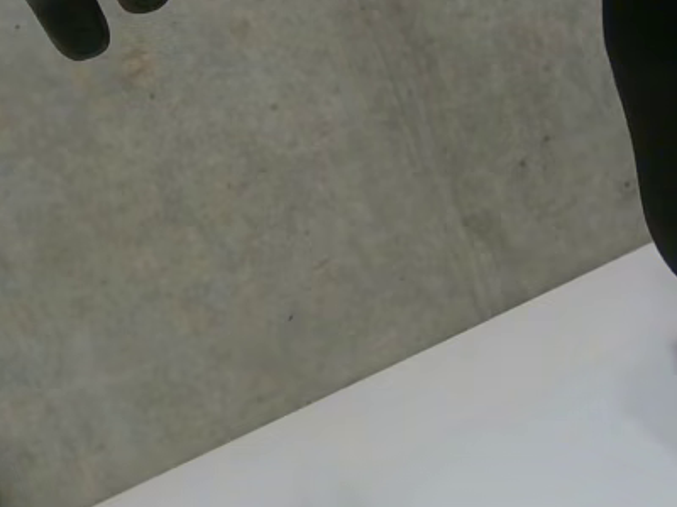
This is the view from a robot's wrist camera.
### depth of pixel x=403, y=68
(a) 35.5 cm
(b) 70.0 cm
b

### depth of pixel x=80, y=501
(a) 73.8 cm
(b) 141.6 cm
a

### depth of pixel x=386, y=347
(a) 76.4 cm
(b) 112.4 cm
a

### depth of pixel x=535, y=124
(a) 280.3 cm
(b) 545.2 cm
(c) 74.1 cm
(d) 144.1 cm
c

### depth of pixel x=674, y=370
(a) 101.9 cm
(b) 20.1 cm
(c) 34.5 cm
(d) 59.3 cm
d

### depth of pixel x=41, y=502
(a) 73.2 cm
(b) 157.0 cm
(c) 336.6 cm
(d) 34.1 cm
a

